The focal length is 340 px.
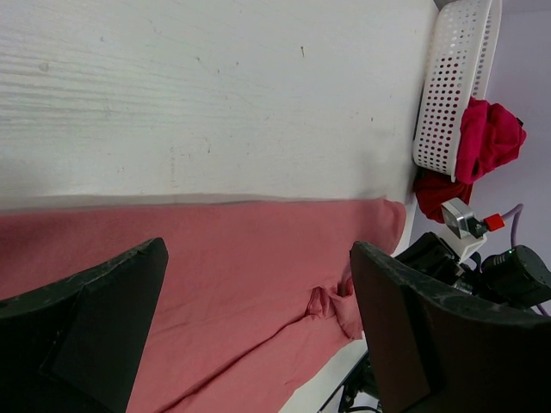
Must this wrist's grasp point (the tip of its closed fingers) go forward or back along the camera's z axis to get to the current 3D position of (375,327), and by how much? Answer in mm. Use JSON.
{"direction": "back", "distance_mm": 35}

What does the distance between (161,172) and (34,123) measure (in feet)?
0.245

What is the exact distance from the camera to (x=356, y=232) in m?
0.491

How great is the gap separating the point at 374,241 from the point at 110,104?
0.447 m

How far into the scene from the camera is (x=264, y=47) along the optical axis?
0.873 feet

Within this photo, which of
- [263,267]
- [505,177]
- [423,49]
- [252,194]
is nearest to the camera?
[252,194]

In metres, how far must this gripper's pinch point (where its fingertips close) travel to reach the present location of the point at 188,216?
0.101

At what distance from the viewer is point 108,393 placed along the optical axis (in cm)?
9.9

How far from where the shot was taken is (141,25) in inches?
7.21

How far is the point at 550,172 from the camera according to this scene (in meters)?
0.721

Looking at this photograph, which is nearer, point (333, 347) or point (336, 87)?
point (336, 87)

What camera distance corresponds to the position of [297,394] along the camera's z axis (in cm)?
47.9

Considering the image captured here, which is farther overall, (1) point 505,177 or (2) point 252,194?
(1) point 505,177

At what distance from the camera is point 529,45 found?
70.9cm

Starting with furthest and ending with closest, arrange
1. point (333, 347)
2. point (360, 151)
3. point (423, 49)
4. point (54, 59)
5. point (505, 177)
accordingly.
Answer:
point (505, 177) → point (423, 49) → point (333, 347) → point (360, 151) → point (54, 59)

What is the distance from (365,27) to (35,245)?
405 mm

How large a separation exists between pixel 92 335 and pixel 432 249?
45.6 cm

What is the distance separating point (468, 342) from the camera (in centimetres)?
6.1

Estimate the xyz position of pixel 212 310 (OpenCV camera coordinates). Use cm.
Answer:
(-4.7, 8.4, 28.1)

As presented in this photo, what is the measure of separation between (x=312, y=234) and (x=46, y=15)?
1.014ft

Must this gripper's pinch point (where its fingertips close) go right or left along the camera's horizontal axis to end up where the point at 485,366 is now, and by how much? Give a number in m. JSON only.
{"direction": "right", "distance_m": 0.043}

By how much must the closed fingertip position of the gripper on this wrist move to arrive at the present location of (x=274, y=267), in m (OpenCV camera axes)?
(0.011, 0.041, 0.194)

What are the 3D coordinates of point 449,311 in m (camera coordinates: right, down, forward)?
(0.038, 0.022, 0.071)

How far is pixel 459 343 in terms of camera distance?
0.064m

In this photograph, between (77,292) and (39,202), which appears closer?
(77,292)

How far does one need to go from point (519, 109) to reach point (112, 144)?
862mm

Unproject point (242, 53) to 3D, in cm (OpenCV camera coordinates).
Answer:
(-2.0, -11.5, 24.8)
